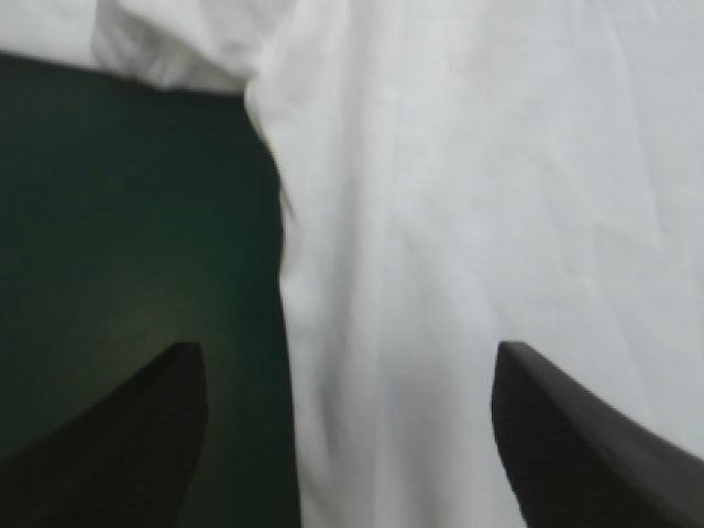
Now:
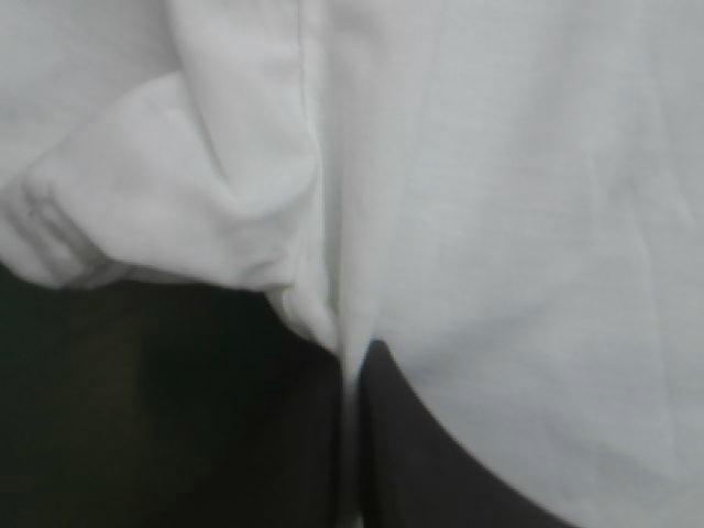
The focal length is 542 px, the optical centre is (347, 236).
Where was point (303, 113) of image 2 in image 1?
out of view
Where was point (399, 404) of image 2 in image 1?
on the gripper
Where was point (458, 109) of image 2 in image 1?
out of view
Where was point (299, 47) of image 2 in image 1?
out of view
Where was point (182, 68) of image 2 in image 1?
out of view
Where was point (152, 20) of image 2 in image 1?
out of view
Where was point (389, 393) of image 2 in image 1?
on the gripper
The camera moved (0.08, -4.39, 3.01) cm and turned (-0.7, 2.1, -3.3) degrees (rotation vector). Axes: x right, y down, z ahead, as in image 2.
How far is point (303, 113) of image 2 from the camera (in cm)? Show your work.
Same point in image 1: out of view, so can't triangulate
Estimated depth ≈ 12.3 cm
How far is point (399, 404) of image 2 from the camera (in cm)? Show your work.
Same point in image 1: it moves with the camera, so can't triangulate
Estimated depth ≈ 8.8 cm
